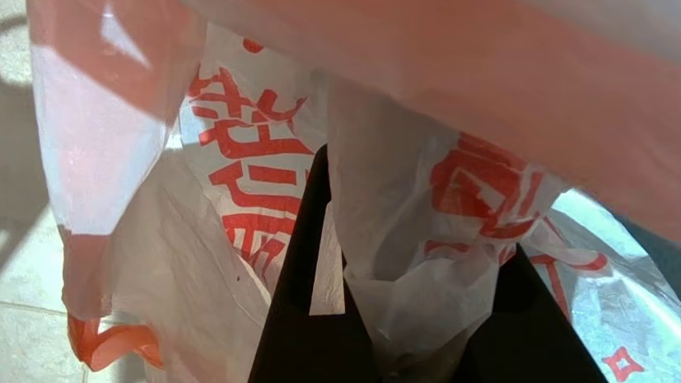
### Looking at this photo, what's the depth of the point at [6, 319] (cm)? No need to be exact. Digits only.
39

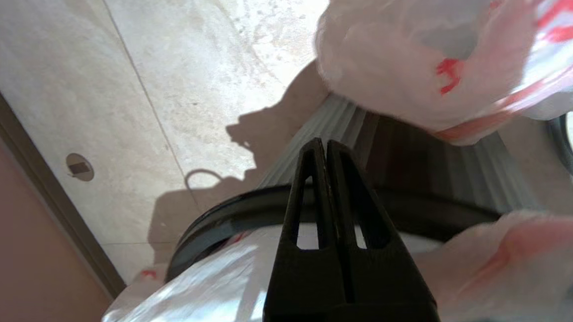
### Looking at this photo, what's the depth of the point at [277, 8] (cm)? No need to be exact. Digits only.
36

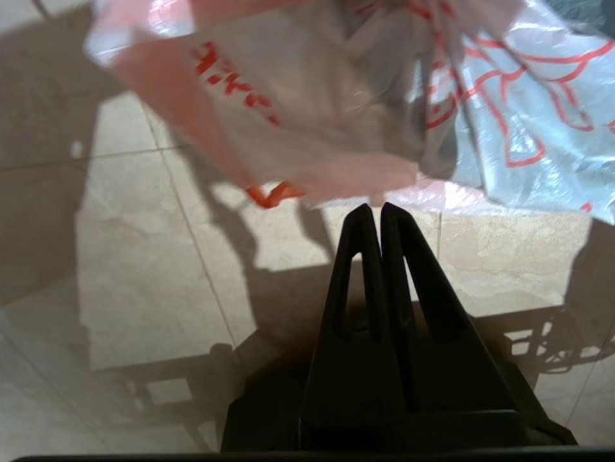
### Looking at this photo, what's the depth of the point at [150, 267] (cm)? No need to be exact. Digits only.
55

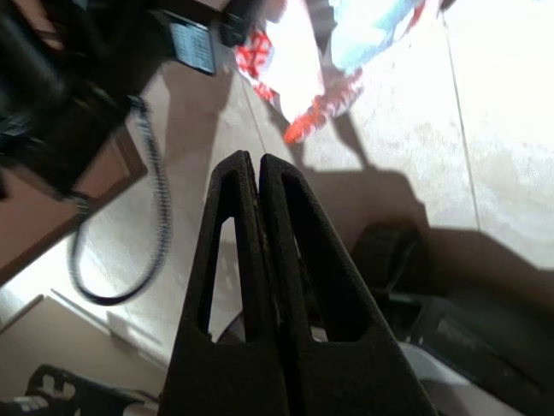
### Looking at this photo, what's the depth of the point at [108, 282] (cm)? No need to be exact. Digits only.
142

